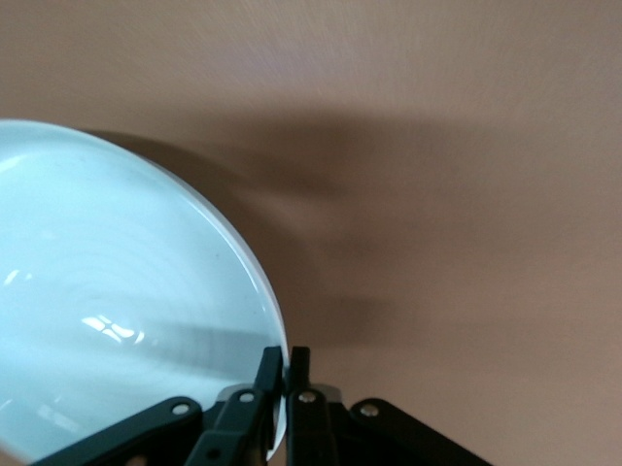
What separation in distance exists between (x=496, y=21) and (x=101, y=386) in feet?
0.775

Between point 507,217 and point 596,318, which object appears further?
point 596,318

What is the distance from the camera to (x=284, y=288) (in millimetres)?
182

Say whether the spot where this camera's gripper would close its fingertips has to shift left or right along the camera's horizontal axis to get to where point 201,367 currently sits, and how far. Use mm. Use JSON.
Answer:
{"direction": "left", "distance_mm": 42}

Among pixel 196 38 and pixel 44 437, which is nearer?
pixel 196 38

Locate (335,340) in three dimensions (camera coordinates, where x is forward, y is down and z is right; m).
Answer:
(0.194, 0.055, 0.011)

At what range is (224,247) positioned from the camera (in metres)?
0.158

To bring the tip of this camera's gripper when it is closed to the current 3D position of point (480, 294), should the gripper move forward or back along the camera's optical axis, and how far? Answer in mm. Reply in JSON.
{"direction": "forward", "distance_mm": 22}

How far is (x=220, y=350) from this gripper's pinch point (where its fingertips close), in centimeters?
3.5

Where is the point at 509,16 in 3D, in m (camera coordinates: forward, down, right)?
(0.142, -0.083, 0.075)

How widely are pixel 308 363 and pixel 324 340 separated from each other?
0.172 feet

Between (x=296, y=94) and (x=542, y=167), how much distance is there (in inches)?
4.37

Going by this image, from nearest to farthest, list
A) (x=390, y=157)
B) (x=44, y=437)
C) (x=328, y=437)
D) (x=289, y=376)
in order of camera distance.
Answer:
1. (x=328, y=437)
2. (x=289, y=376)
3. (x=390, y=157)
4. (x=44, y=437)

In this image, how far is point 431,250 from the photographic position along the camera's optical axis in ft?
0.579

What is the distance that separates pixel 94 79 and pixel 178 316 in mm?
105

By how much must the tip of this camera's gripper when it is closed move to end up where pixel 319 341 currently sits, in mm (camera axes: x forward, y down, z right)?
(30, -5, 14)

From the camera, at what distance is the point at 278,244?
0.570ft

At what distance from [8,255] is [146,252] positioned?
0.061 meters

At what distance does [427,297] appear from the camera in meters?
0.186

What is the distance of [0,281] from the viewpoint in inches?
6.56

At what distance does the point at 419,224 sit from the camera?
0.172 meters

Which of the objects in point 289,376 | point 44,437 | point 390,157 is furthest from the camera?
point 44,437

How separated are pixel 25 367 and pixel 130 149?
0.118 m

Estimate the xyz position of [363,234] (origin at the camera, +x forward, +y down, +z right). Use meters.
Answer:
(0.173, 0.000, 0.023)

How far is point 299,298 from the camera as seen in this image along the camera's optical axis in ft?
0.605

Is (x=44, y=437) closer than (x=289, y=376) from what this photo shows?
No

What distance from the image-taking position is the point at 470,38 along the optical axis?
0.474ft
